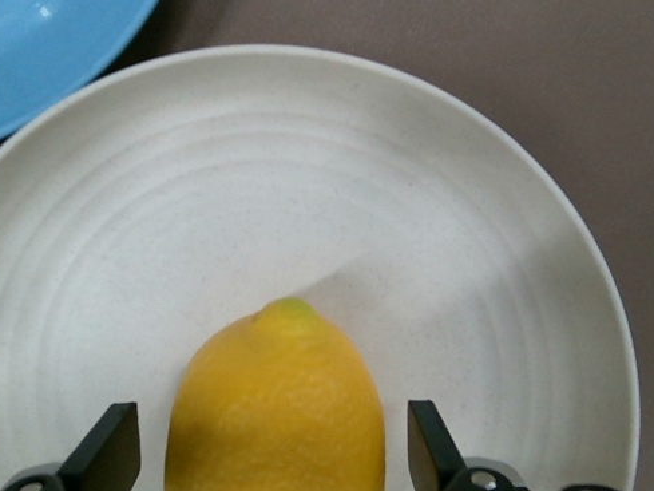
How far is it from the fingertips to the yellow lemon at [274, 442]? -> about 4.1 centimetres
